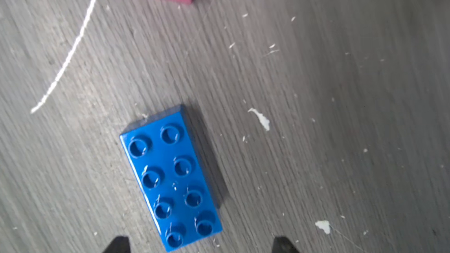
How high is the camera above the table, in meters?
0.142m
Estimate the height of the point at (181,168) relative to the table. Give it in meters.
0.019m
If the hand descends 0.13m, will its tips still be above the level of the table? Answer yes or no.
no
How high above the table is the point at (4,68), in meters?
0.000m
